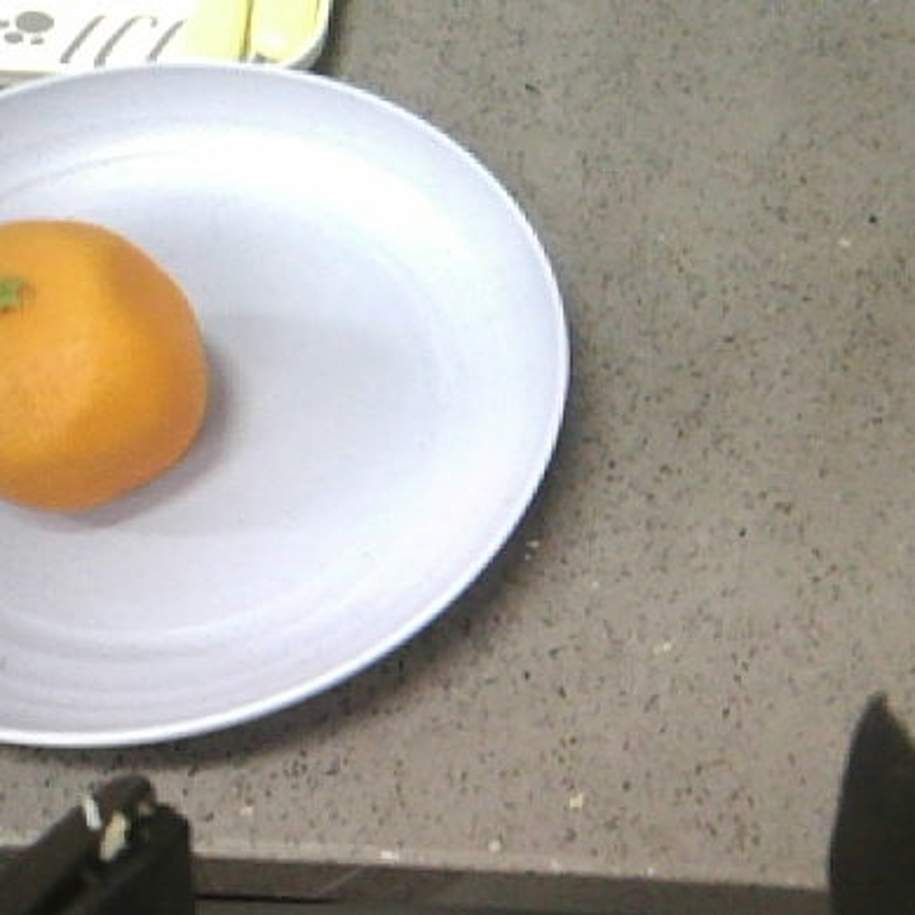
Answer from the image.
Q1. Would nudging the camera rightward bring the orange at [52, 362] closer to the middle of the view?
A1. No

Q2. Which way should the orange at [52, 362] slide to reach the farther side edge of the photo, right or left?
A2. Right

